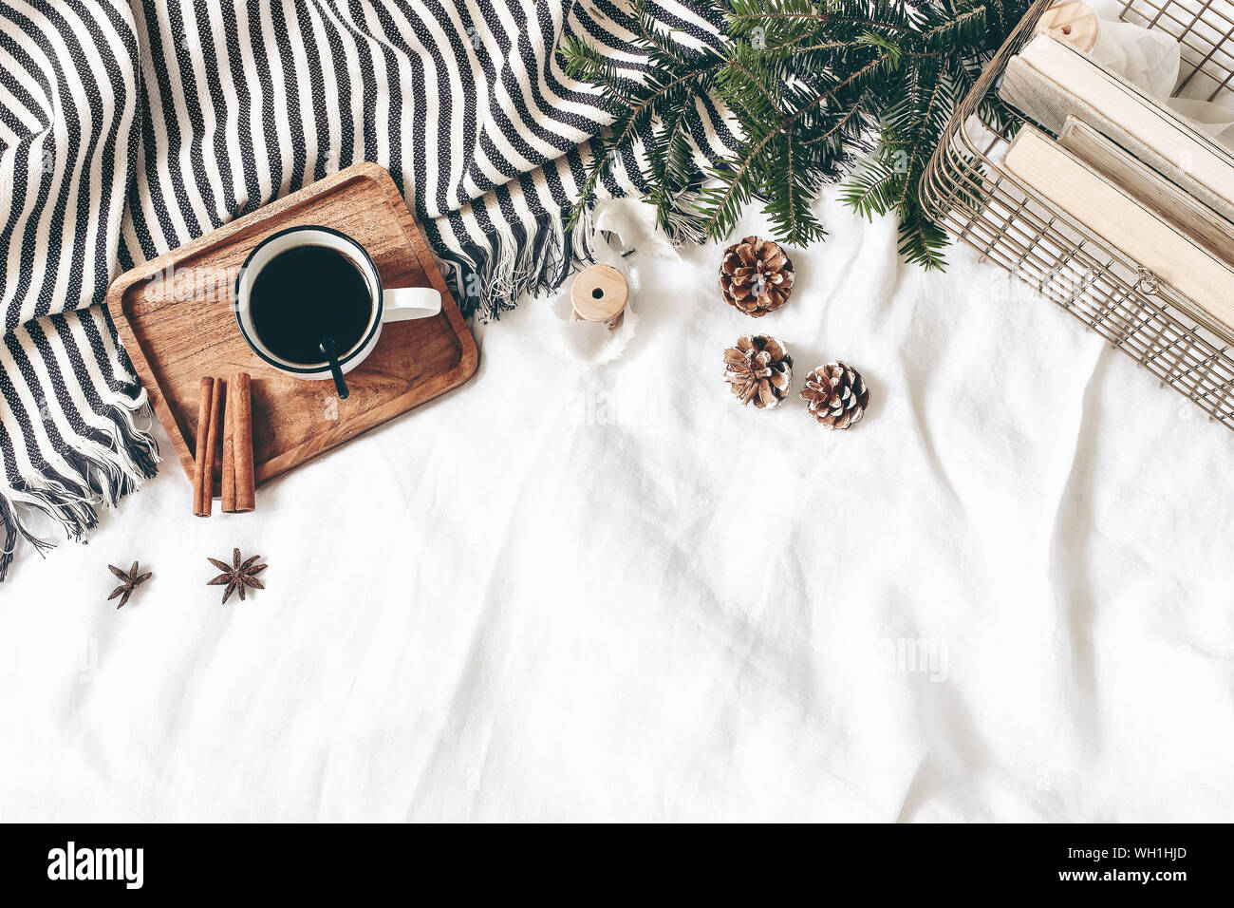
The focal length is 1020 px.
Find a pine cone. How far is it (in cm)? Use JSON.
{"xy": [756, 275], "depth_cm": 61.9}
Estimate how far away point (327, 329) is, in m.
0.579
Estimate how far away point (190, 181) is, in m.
0.622
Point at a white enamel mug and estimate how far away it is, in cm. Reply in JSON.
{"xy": [364, 263], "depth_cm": 57.8}
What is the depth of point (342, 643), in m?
0.609
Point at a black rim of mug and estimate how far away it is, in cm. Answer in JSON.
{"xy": [324, 364], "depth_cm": 57.5}
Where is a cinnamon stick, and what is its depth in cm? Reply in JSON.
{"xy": [204, 451], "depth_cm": 60.6}
